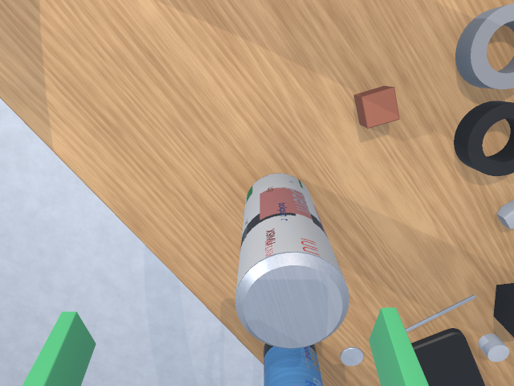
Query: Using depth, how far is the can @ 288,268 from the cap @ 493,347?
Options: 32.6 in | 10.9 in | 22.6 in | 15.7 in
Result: 10.9 in
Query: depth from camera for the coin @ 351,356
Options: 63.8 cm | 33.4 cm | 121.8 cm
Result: 33.4 cm
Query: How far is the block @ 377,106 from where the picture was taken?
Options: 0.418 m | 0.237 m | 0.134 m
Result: 0.237 m
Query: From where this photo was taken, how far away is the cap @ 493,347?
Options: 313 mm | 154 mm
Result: 313 mm
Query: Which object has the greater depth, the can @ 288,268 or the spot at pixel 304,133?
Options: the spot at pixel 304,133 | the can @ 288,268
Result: the spot at pixel 304,133
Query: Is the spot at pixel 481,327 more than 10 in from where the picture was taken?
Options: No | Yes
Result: Yes
